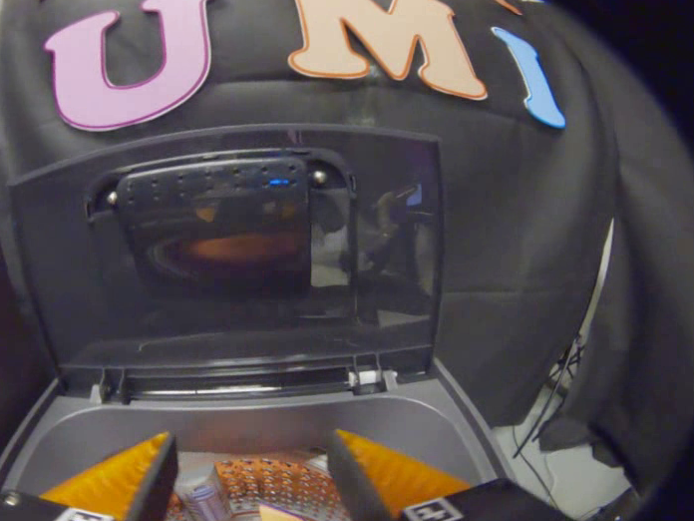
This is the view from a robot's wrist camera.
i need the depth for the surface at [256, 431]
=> Somewhere near 9.2 inches.
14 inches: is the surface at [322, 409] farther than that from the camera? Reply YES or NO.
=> NO
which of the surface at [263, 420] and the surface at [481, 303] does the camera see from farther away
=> The surface at [481, 303], it's more distant.
